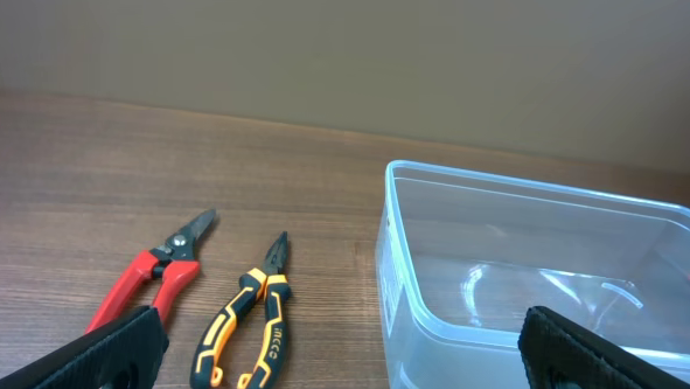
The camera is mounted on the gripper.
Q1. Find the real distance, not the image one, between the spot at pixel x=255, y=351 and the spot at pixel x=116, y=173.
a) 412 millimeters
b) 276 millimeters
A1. b

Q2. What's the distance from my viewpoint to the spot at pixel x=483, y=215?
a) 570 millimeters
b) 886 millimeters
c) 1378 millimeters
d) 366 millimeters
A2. d

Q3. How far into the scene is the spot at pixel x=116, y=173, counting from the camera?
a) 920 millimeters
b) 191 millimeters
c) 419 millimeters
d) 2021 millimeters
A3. c

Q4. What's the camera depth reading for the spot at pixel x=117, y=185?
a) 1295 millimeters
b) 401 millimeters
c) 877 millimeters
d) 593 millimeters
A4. b

